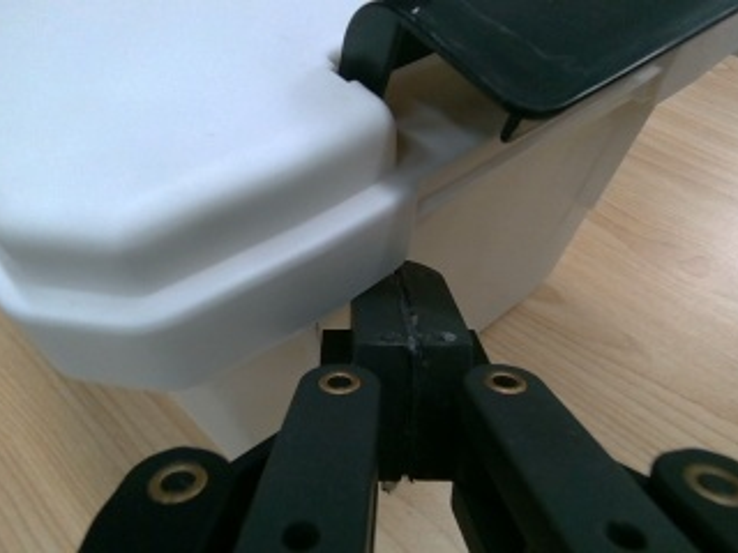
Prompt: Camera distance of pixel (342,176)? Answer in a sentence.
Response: I'd estimate 8.2 centimeters.

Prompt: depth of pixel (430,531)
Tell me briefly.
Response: Roughly 16.9 centimeters.

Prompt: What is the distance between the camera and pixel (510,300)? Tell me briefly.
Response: Roughly 20.9 centimeters.

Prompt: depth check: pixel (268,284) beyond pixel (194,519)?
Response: yep

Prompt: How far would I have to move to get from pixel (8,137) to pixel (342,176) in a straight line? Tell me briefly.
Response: Best guess: 5.4 centimeters.

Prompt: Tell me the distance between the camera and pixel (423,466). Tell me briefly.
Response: 8.0 centimeters from the camera.

